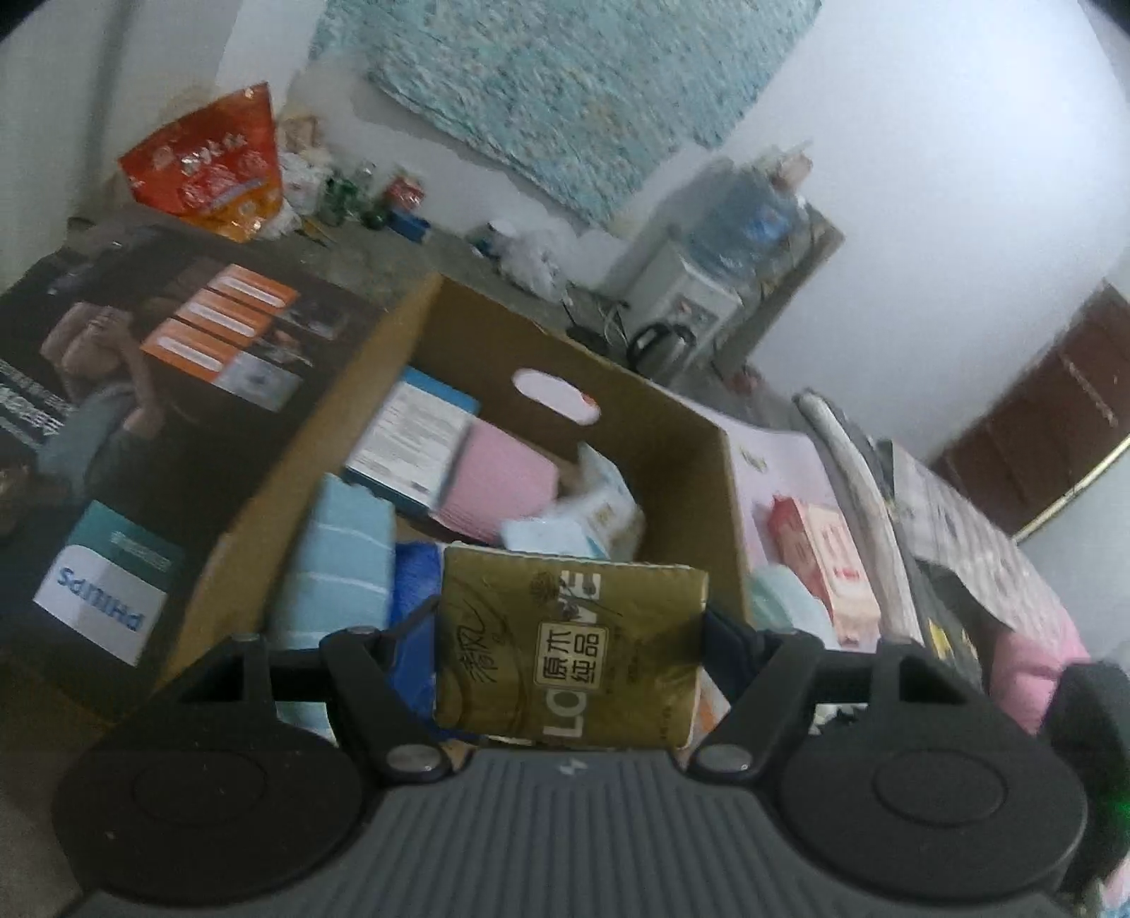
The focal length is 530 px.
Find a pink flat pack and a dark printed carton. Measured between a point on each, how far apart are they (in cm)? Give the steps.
Pink flat pack: pixel (495, 488), depth ~ 39.1 cm
Dark printed carton: pixel (142, 424), depth ~ 33.0 cm
Gap in the image plane ~ 30.6 cm
Depth gap = 39.1 - 33.0 = 6.1 cm
Straight-line distance = sqrt(gap in the image plane**2 + depth gap**2) = sqrt(30.6**2 + 6.1**2) = 31.2 cm
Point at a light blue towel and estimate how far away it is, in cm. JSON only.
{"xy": [340, 558], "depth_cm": 25.3}
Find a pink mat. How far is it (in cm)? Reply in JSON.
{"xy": [784, 460], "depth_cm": 75.3}
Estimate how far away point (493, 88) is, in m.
1.267
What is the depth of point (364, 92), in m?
1.214
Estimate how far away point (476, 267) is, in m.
1.599
